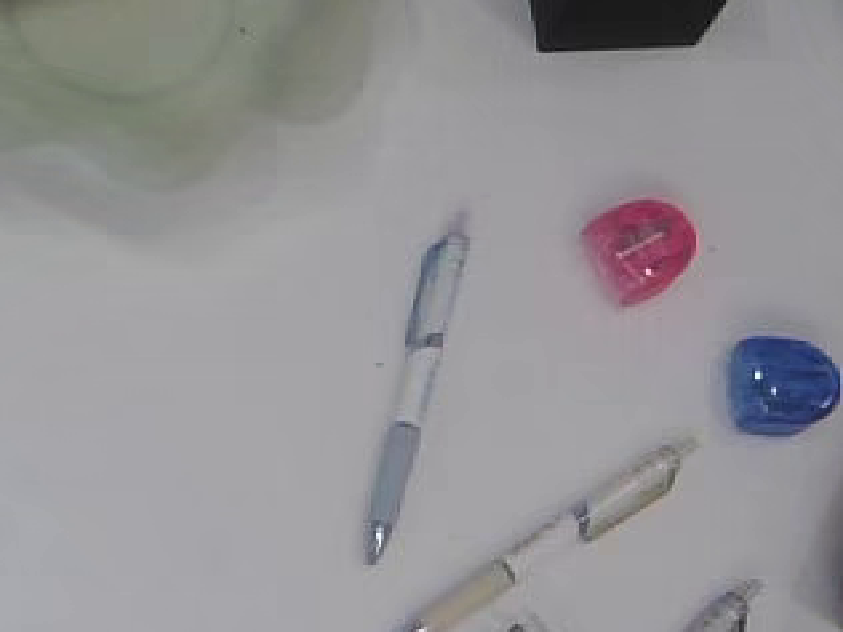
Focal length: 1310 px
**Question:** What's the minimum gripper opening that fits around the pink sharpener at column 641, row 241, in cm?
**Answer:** Around 3.9 cm across.

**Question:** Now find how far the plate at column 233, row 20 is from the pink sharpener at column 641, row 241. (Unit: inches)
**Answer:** Straight line: 7.4 in.

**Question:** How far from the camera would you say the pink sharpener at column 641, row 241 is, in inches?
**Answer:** 20.4 in, roughly.

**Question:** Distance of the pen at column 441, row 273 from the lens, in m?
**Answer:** The depth is 0.513 m.

